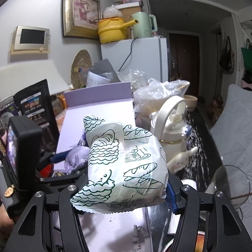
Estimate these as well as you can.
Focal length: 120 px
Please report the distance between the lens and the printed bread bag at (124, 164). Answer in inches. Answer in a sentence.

The z-distance from the camera to the printed bread bag at (124, 164) is 3.3 inches.

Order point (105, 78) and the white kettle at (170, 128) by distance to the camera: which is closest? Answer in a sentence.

The nearer to the camera, of point (105, 78) and the white kettle at (170, 128), is the white kettle at (170, 128).

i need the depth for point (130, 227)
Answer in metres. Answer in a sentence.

The depth of point (130, 227) is 0.172 metres.

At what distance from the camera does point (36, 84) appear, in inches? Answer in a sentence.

The distance between the lens and point (36, 84) is 11.0 inches.

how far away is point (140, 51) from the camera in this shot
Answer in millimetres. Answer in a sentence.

In this image, the depth of point (140, 51) is roughly 737 millimetres.

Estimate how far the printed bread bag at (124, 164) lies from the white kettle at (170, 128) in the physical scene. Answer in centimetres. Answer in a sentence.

Measured in 3D, the distance from the white kettle at (170, 128) to the printed bread bag at (124, 164) is 15.4 centimetres.

